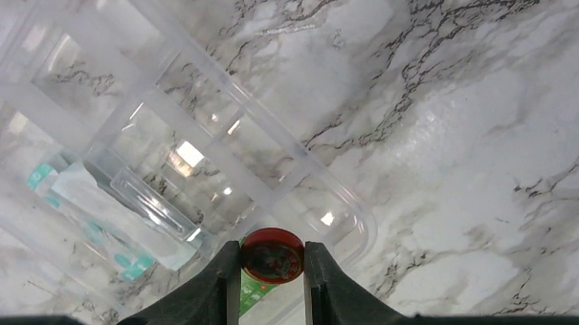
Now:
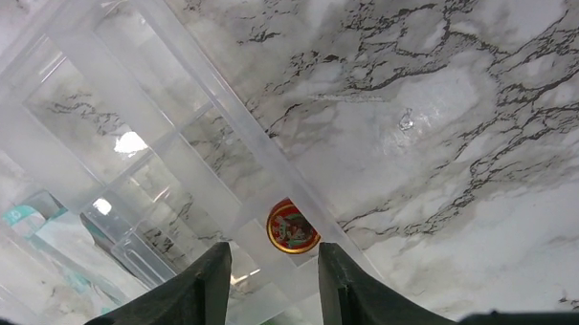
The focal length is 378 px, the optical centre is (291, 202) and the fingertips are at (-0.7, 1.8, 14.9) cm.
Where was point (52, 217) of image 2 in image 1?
[62, 170]
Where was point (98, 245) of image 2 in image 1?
[99, 183]
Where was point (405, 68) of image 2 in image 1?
out of view
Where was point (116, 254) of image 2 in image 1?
[114, 188]
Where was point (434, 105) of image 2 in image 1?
[359, 23]
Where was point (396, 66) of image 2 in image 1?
out of view
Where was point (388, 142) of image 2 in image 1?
[327, 62]
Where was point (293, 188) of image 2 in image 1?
[257, 117]
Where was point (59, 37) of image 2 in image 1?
[56, 18]
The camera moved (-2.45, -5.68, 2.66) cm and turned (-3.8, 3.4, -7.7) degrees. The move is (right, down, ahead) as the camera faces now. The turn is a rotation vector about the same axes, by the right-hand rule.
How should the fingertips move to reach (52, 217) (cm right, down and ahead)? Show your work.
Match in image 1: (62, 170)
Lens distortion: small
Without the rotation = (62, 170) rotated by (3.8, -3.4, 7.7) degrees = (36, 109)
Shift in y = 109 - 217 = -108 px
Pixels from centre = 109 - 202 = -93 px
Depth = (focal length * move down - pixels from centre * move ahead) / shift = (378 * (-5.68) - (-93) * 2.66) / (-108) = (-2147.04 - (-247.38)) / (-108) = -1899.66 / (-108) = 17.6 cm
Right of the camera ~ -11.3 cm
Down from the camera ~ 0.7 cm
Offset = (right, down, depth) - fingertips = (-11.3, 0.7, 17.6) - (-0.7, 1.8, 14.9) = (-10.6, -1.1, 2.7) cm
Between the fingers? no
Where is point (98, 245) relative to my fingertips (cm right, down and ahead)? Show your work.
Match in image 1: (99, 183)
Lens distortion: small
Without the rotation = (99, 183) rotated by (3.8, -3.4, 7.7) degrees = (74, 129)
Shift in y = 129 - 245 = -116 px
Pixels from centre = 129 - 202 = -73 px
Depth = (focal length * move down - pixels from centre * move ahead) / shift = (378 * (-5.68) - (-73) * 2.66) / (-116) = (-2147.04 - (-194.18)) / (-116) = -1952.86 / (-116) = 16.8 cm
Right of the camera = (x - centre x) * depth / focal length = (98 - 291) * 16.8 / 378 = -8.6 cm
Down from the camera = (y - centre y) * depth / focal length = (245 - 202) * 16.8 / 378 = 1.9 cm
Offset = (right, down, depth) - fingertips = (-8.6, 1.9, 16.8) - (-0.7, 1.8, 14.9) = (-7.9, 0.1, 1.9) cm
Between the fingers? no
